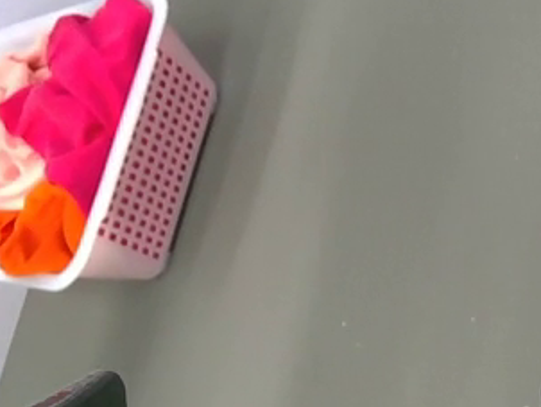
Give me the depth of the coral shirt at column 6, row 160.

about 72.0 cm

depth check: pixel column 529, row 363 vs pixel column 321, row 22, which is farther

pixel column 321, row 22

Is pixel column 149, row 162 in front of pixel column 203, row 60, as seen from the camera? True or false?

true

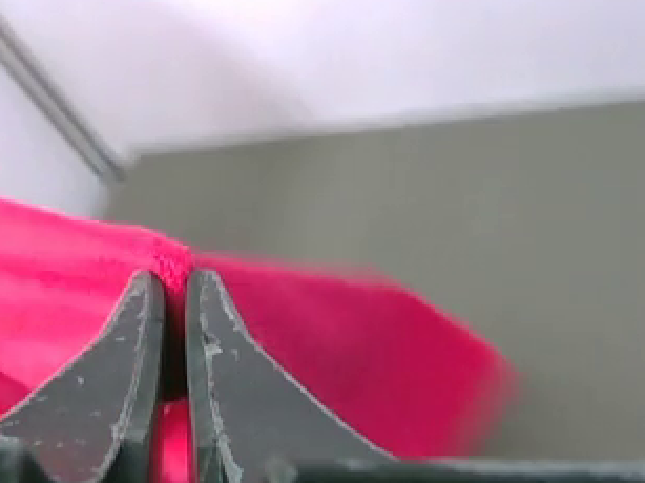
Give me the depth of pixel column 177, row 131.

about 104.1 cm

depth check: pixel column 164, row 85 vs pixel column 204, row 412, which is farther

pixel column 164, row 85

Is pixel column 269, row 444 in front of pixel column 517, row 32, as seen from the camera? True or false?

true

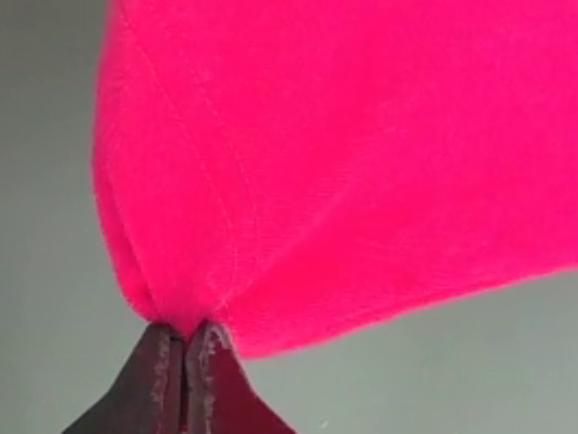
Give me the depth of the cloth at column 498, row 9.

about 26.0 cm

depth check: pixel column 476, row 139 vs pixel column 494, row 339, which is farther

pixel column 494, row 339

Is pixel column 227, row 172 in front of pixel column 24, row 311, as seen from the camera? True or false?

true

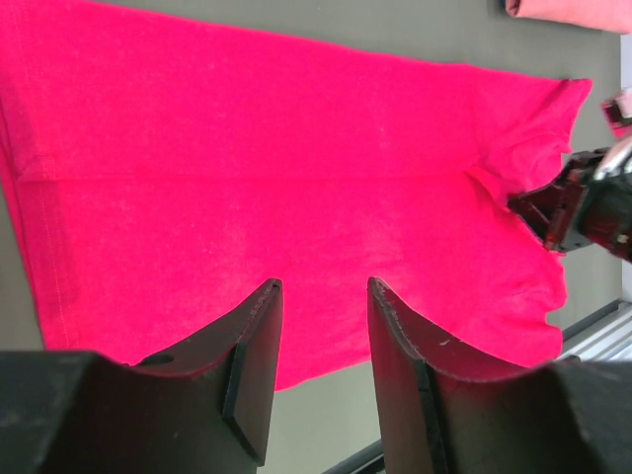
Give me the depth of pixel column 520, row 390.

about 3.9 cm

depth check: the cloth at column 276, row 169 vs pixel column 336, row 453, which is farther

pixel column 336, row 453

Is pixel column 318, row 441 in front of pixel column 259, row 154, as seen from the camera? True or false?

false

